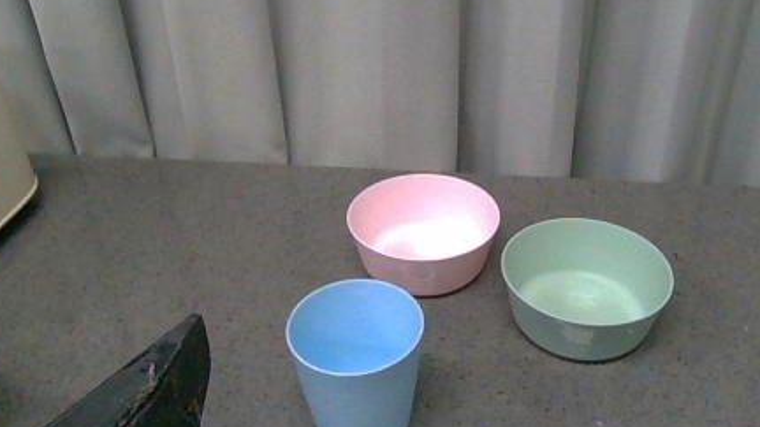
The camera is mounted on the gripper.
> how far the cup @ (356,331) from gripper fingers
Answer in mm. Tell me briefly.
About 342mm.
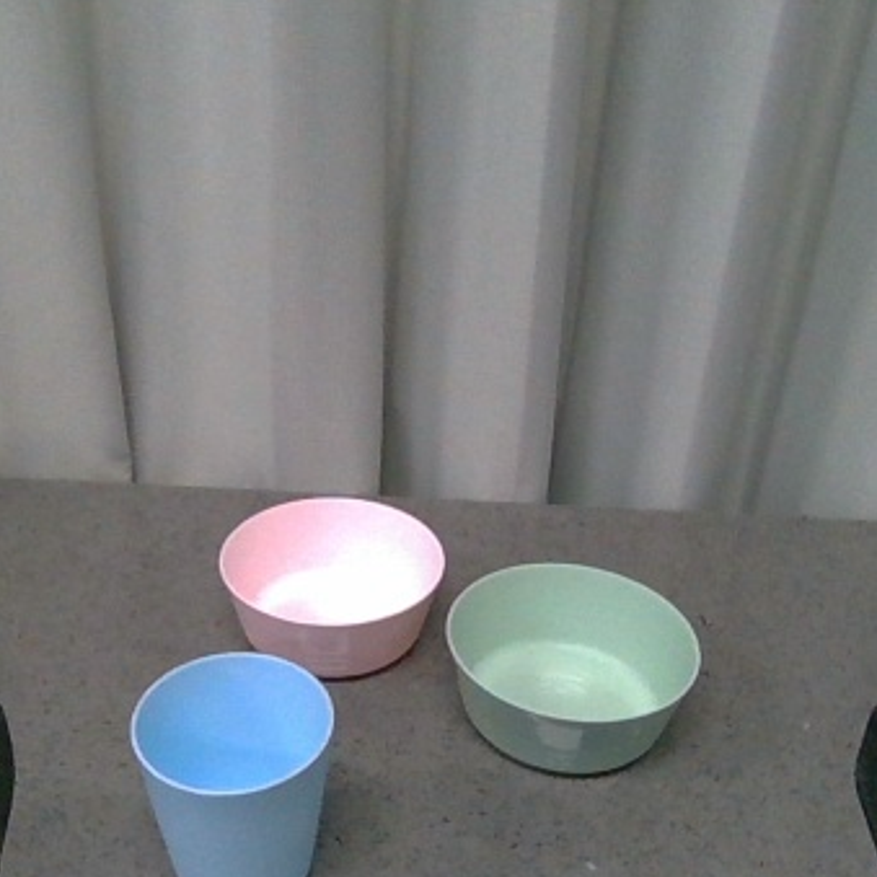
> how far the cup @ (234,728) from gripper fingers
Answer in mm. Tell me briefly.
About 342mm.
